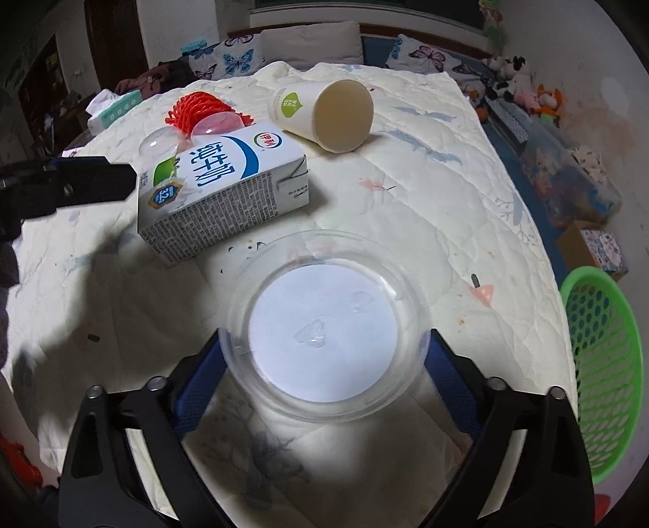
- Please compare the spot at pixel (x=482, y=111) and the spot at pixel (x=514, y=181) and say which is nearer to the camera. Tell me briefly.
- That's the spot at pixel (x=514, y=181).
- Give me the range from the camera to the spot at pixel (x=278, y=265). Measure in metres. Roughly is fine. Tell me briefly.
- The spot at pixel (x=278, y=265) sits about 0.14 m away.
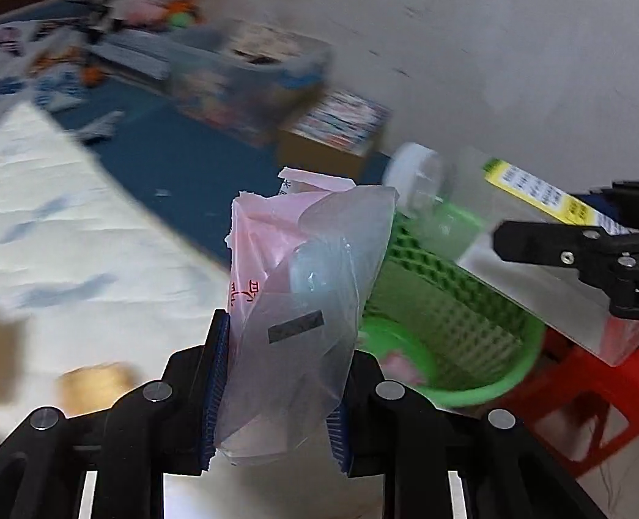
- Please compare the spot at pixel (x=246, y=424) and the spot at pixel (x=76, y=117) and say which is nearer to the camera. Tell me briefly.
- That's the spot at pixel (x=246, y=424).
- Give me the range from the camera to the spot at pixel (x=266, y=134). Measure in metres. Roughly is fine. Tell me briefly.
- The spot at pixel (x=266, y=134) sits about 0.92 m away.
